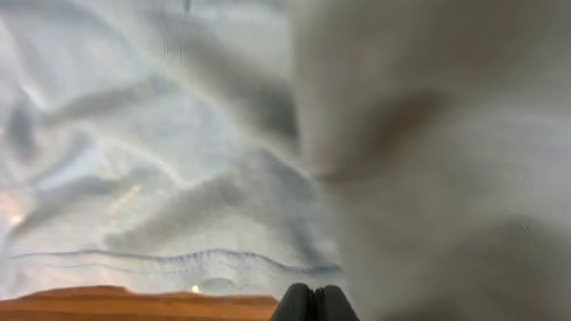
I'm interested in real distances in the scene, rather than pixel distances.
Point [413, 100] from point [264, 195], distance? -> approx 6.3 cm
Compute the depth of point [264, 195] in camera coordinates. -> The depth is 16.5 cm.
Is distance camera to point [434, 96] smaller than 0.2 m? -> Yes.
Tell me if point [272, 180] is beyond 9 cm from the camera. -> Yes.
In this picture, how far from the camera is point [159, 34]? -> It's roughly 15.5 cm from the lens.
